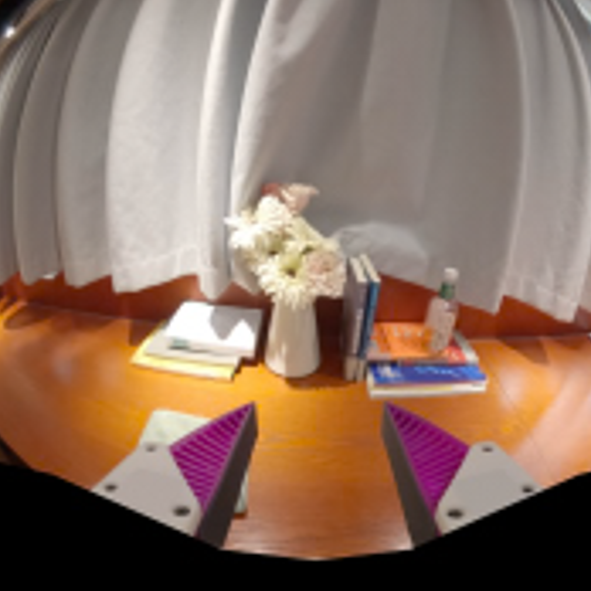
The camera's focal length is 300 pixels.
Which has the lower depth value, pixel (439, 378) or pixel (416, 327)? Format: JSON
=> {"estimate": "pixel (439, 378)"}
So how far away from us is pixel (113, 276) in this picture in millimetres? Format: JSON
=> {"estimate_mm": 607}
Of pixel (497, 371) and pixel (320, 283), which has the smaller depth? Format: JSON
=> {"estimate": "pixel (320, 283)"}
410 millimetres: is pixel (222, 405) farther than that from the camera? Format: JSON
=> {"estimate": true}
